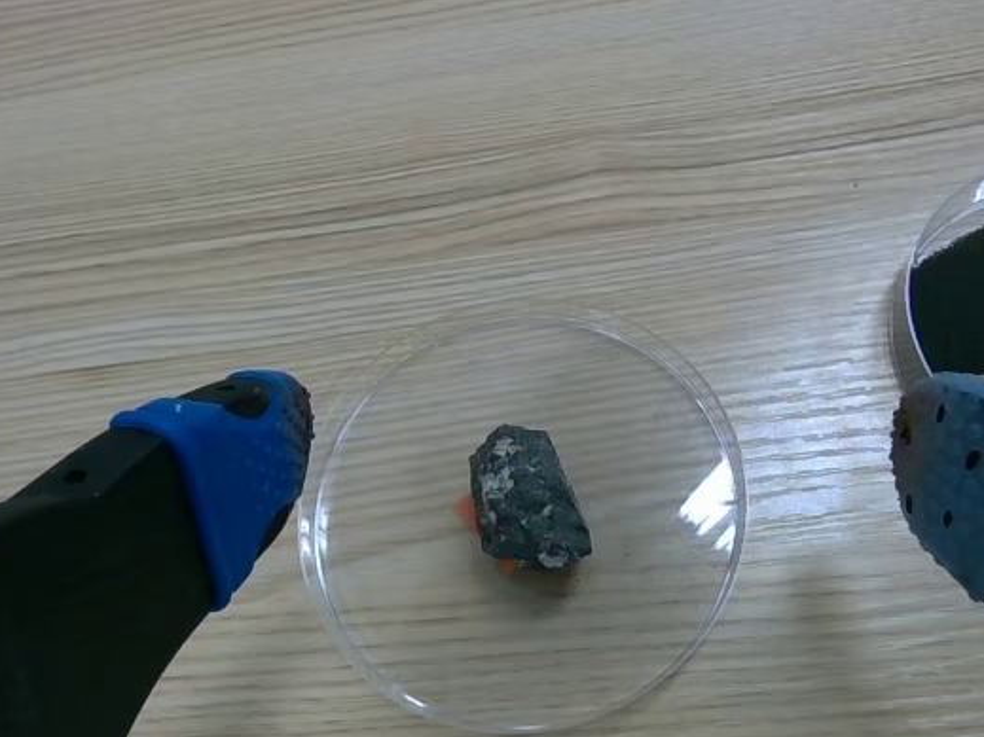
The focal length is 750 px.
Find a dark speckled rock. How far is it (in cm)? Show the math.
Pixel: (531, 523)
Edges: (491, 432), (548, 568)
Size in the image = √((548 − 491)² + (568 − 432)²) = 147 px
Actual size ≈ 2.9 cm
Distance = focal length × actual size / size in the image = 750 × 2.9 / 147 = 14.8 cm
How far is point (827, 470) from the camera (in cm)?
16.0
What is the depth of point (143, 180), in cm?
22.3
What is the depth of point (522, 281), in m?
0.191
